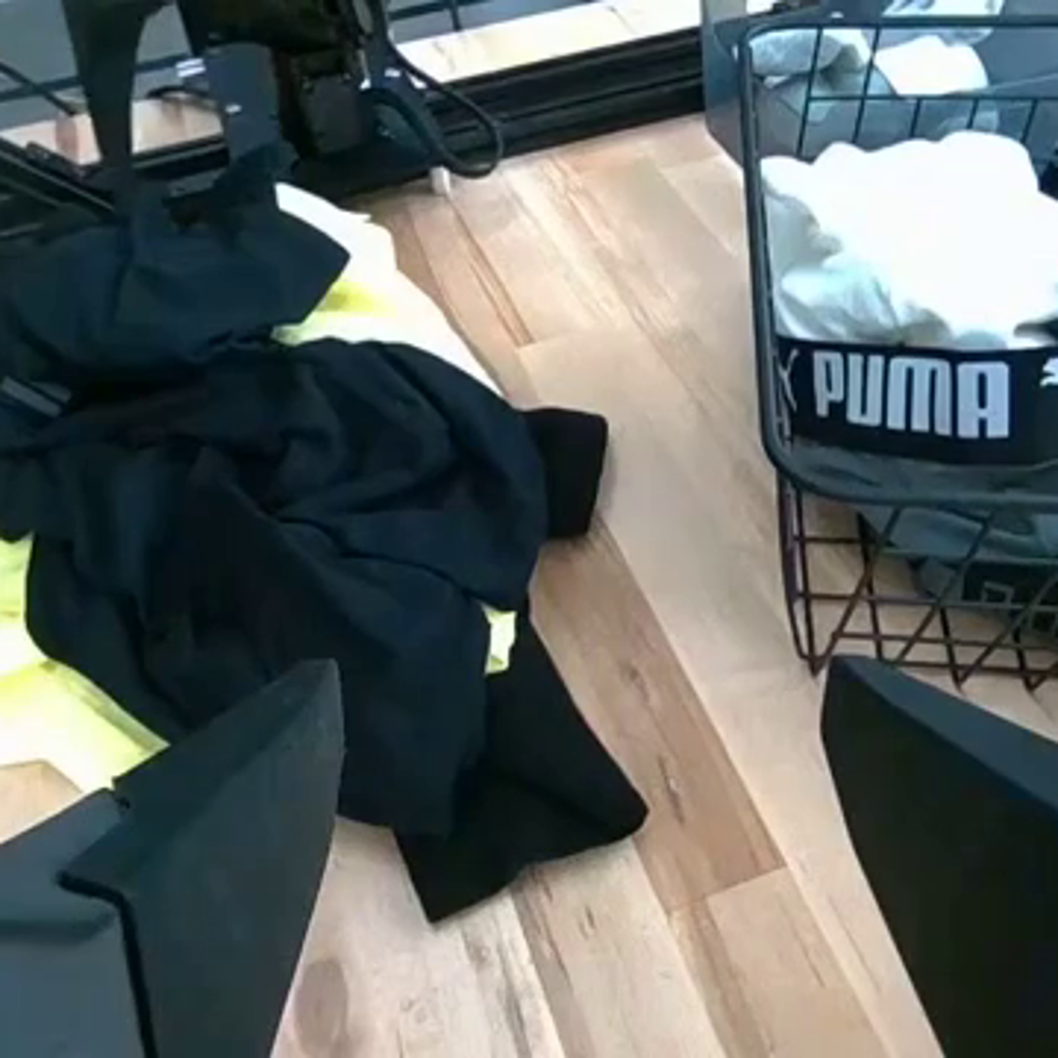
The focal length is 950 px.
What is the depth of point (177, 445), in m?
0.35
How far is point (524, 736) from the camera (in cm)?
31.8
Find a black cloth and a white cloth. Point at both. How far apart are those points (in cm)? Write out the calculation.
Black cloth: at (277, 501), depth ≈ 33.5 cm
White cloth: at (933, 254), depth ≈ 32.3 cm
Gap across the image ≈ 24.2 cm
Depth gap = 33.5 − 32.3 = 1.2 cm
Total distance = √(gap across the image² + depth gap²) = √(24.2² + 1.2²) = 24.2 cm
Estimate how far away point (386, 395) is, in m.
0.35
